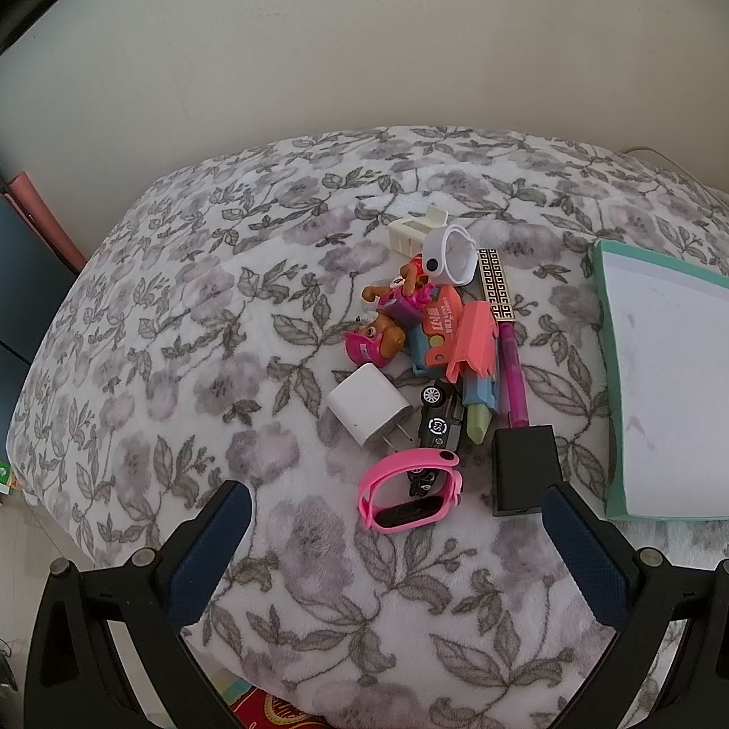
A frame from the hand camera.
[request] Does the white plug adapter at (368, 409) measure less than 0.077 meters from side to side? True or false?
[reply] true
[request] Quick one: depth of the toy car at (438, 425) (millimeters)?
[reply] roughly 205 millimeters
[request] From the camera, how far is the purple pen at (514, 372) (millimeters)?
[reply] roughly 221 millimeters
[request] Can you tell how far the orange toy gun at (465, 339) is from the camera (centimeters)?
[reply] roughly 20.3 centimeters
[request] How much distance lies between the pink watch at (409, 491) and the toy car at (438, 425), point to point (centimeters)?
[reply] roughly 4.3 centimeters
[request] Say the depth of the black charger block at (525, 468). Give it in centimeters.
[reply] roughly 18.8 centimeters
